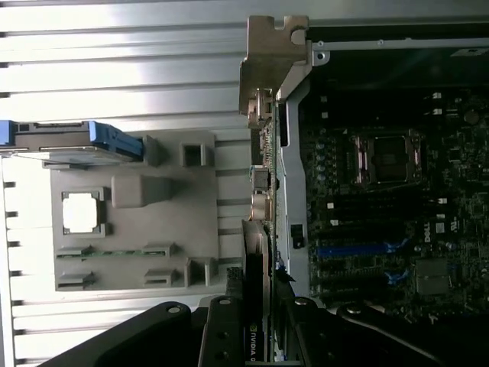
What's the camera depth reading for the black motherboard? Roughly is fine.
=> 39 centimeters.
